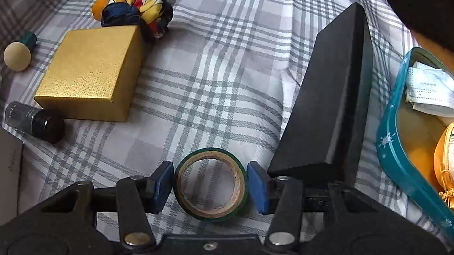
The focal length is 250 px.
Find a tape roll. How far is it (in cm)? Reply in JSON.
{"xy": [211, 185], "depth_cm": 16.9}
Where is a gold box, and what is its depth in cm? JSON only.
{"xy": [94, 73], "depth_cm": 18.2}
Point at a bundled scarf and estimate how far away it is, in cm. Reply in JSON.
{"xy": [135, 9], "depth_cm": 21.4}
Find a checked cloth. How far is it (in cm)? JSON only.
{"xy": [241, 34], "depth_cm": 24.4}
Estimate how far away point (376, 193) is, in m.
0.162
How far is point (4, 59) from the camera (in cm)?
21.6
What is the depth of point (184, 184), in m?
0.170
